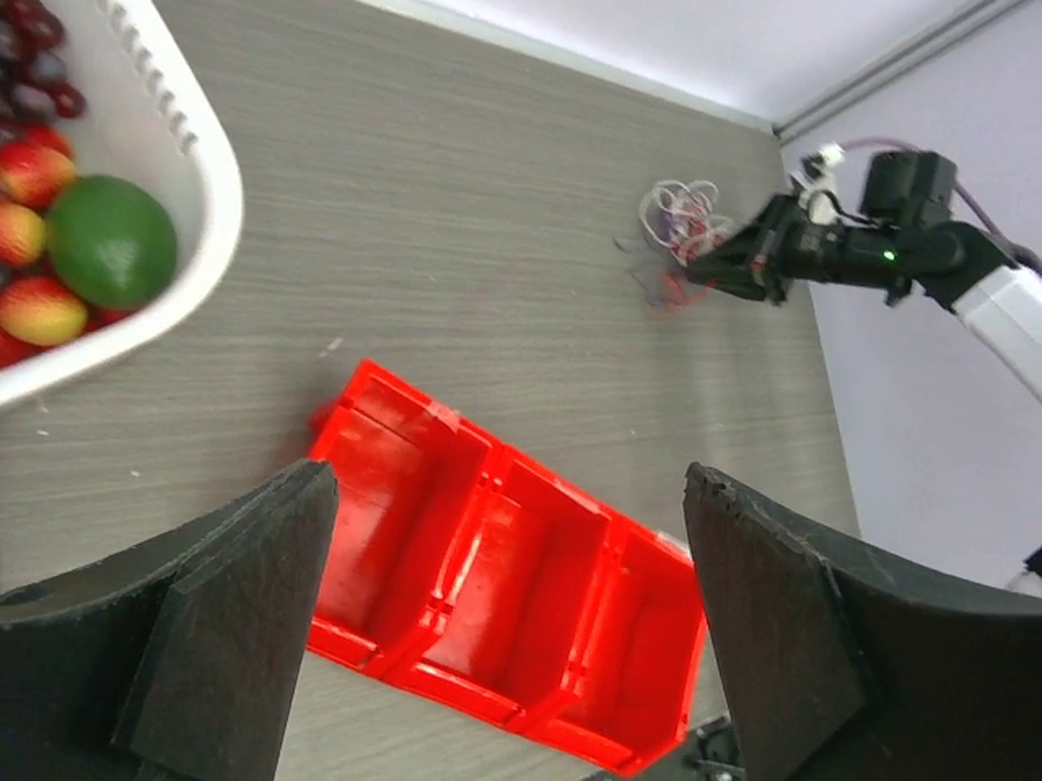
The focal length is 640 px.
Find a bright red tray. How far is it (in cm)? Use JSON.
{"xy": [485, 589], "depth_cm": 51.9}
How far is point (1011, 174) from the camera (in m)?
0.73
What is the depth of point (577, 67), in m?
0.72
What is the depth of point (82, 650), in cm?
6.2
